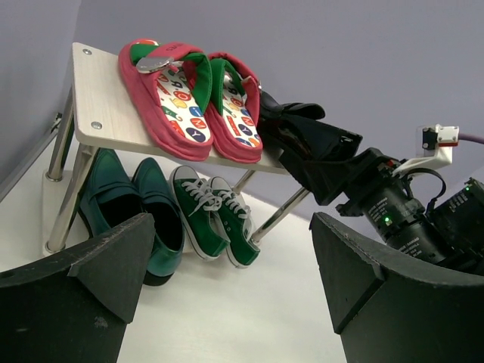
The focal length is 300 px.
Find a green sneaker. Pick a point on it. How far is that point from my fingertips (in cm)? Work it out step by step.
Where the fingertips would meet: at (232, 217), depth: about 14.9 cm
Green sneaker: at (234, 213), depth: about 71.1 cm
Ahead = object depth - fingertip depth = 71.1 - 14.9 = 56.2 cm
Right of the fingertips: about -1.6 cm
Down from the fingertips: about 5.1 cm
Straight-line distance = sqrt(ahead^2 + right^2 + down^2) = sqrt(56.2^2 + (-1.6)^2 + 5.1^2) = 56.5 cm
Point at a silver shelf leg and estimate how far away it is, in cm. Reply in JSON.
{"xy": [86, 153], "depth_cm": 36.2}
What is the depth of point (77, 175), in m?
0.387
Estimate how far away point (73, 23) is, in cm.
63.8
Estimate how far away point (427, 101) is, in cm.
77.5
